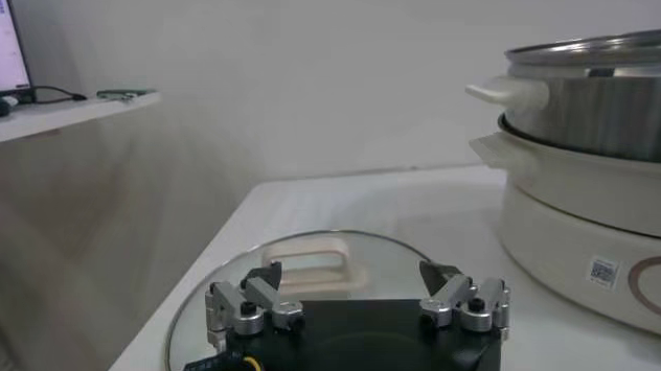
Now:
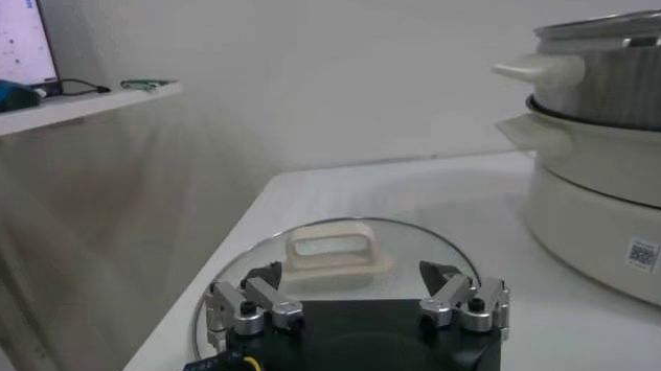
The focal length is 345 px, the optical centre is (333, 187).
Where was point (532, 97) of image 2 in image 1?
[504, 117]
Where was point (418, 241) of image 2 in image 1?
[395, 256]
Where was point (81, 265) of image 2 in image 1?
[54, 276]
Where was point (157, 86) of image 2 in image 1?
[134, 96]
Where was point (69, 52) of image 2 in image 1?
[44, 58]
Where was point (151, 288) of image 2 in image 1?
[128, 299]
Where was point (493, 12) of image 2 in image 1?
[470, 28]
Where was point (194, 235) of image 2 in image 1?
[173, 245]
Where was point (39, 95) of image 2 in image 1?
[9, 104]
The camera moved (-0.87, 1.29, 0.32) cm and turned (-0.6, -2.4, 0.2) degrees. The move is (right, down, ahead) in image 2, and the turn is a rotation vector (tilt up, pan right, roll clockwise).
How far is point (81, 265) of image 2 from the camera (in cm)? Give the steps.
Match in image 1: (54, 276)
Lens distortion: small
Corrected for the turn = (54, 276) rotated by (0.6, 2.4, -0.2) degrees = (78, 270)
Parallax in y = 270 - 265 = 5 px, too small to triangulate
Estimated depth: about 90.1 cm
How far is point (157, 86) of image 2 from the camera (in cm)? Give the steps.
Match in image 1: (134, 96)
Lens distortion: small
Corrected for the turn = (134, 96) rotated by (0.6, 2.4, -0.2) degrees = (152, 95)
Parallax in y = 95 - 86 = 9 px, too small to triangulate
Estimated depth: about 51.2 cm
